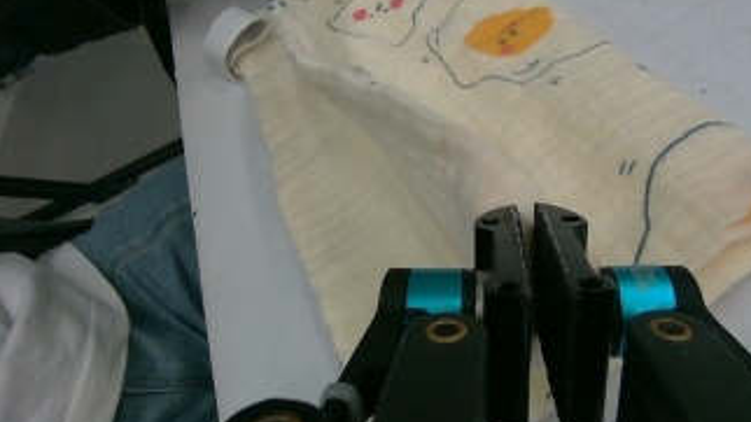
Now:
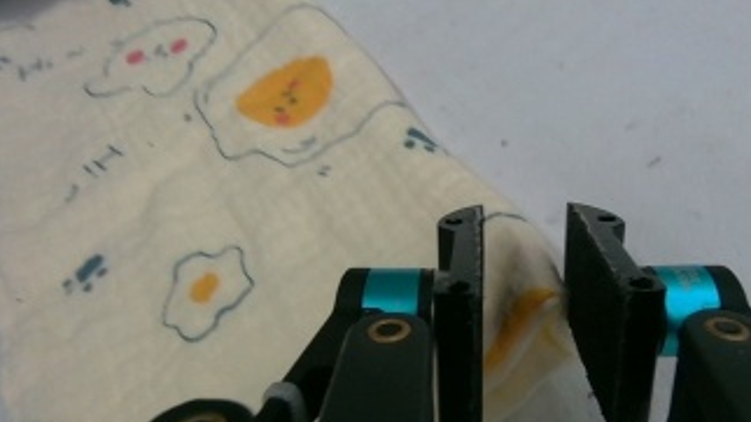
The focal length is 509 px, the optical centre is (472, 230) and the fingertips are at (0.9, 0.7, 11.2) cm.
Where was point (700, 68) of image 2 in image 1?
out of view
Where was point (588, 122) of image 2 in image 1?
out of view
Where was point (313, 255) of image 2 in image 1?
[553, 145]
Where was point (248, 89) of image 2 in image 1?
[472, 30]
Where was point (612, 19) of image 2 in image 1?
out of view
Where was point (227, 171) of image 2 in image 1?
[465, 96]
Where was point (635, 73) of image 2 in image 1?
out of view
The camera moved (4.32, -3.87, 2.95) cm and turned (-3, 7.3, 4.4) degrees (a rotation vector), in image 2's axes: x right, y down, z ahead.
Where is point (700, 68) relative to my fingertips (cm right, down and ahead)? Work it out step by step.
In image 1: out of view, so can't triangulate
Depth ≈ 15.4 cm
Right of the camera = (x - centre x) * depth / focal length = (700 - 472) * 15.4 / 509 = 6.9 cm
Down from the camera = (y - centre y) * depth / focal length = (68 - 230) * 15.4 / 509 = -4.9 cm
From the fingertips = (right, down, depth) - fingertips = (6.9, -4.9, 15.4) - (0.9, 0.7, 11.2) = (6.0, -5.6, 4.2) cm
Between the fingers? no
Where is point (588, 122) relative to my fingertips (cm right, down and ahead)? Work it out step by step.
In image 1: out of view, so can't triangulate
Depth ≈ 15.3 cm
Right of the camera = (x - centre x) * depth / focal length = (588 - 472) * 15.3 / 509 = 3.5 cm
Down from the camera = (y - centre y) * depth / focal length = (122 - 230) * 15.3 / 509 = -3.2 cm
From the fingertips = (right, down, depth) - fingertips = (3.5, -3.2, 15.3) - (0.9, 0.7, 11.2) = (2.6, -3.9, 4.1) cm
Between the fingers? no
